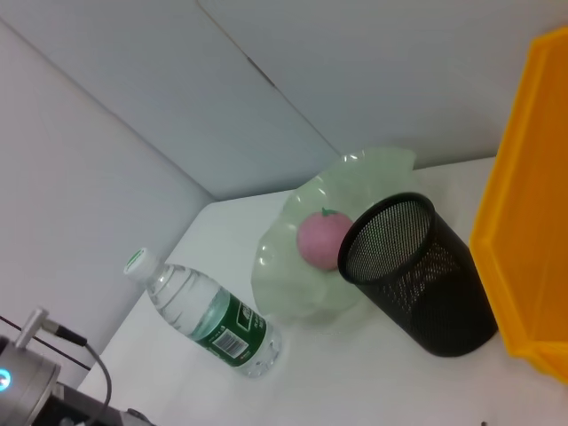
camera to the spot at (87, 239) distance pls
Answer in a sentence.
In camera coordinates, the spot at (87, 239) has a depth of 36.0 inches.
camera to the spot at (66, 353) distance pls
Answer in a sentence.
In camera coordinates, the spot at (66, 353) has a depth of 35.4 inches.
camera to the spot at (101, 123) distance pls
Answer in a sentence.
In camera coordinates, the spot at (101, 123) has a depth of 36.7 inches.
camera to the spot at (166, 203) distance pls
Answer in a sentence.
In camera coordinates, the spot at (166, 203) has a depth of 39.0 inches.
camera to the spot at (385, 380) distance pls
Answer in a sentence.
In camera coordinates, the spot at (385, 380) has a depth of 17.3 inches.
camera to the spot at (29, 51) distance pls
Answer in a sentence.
In camera coordinates, the spot at (29, 51) has a depth of 34.3 inches.
